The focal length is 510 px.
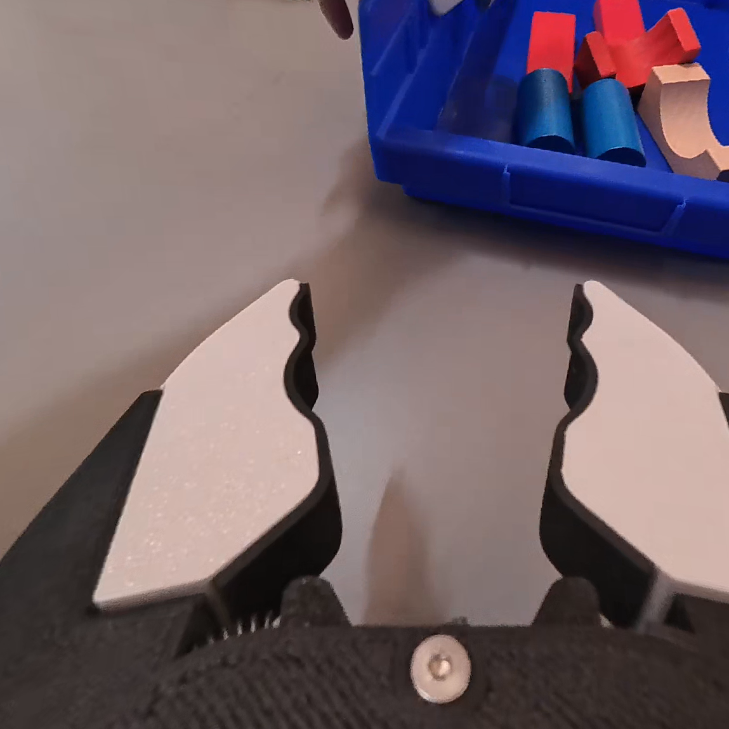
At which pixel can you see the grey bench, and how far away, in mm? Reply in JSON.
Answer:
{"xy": [96, 231], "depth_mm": 284}

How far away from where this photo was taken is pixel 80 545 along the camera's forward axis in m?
0.074

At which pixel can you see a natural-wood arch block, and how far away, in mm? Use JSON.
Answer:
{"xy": [689, 125], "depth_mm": 259}

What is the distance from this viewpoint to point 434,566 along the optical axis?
0.191 meters

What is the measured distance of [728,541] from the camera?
6.2cm

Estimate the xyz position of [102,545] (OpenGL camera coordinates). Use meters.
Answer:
(-0.032, -0.022, -0.073)

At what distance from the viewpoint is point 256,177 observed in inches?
11.54

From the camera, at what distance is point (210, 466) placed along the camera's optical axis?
0.082m

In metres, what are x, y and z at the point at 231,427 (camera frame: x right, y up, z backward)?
(-0.020, -0.009, -0.088)

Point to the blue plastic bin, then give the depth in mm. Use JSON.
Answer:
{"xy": [610, 205], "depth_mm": 209}

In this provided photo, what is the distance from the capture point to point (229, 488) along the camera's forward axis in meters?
0.078

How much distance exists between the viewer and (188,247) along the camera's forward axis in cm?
27.3

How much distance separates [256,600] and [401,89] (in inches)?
9.29

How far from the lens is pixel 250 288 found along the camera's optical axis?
0.257 meters
